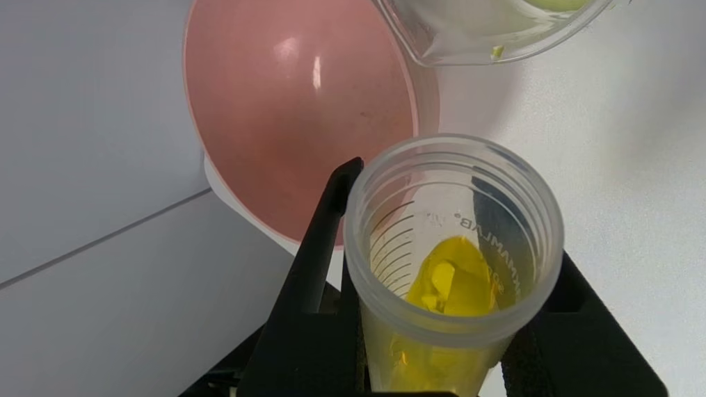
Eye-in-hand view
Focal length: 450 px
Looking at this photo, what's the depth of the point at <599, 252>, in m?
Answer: 0.238m.
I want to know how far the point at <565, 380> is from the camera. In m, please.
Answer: 0.065m.
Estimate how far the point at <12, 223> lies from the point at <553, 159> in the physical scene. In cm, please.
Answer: 32.9cm.
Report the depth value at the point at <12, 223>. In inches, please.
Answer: 11.6in.
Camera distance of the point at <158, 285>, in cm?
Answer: 45.6cm.
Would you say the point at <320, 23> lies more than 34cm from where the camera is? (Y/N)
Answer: N.
